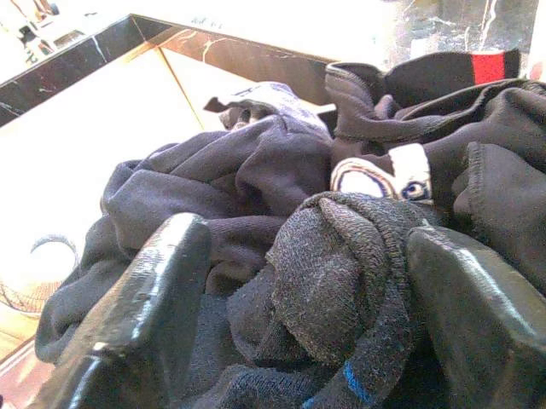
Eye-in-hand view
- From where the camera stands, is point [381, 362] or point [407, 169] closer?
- I'd say point [381, 362].
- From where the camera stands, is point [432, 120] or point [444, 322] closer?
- I'd say point [444, 322].
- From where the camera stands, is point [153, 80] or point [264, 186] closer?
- I'd say point [264, 186].
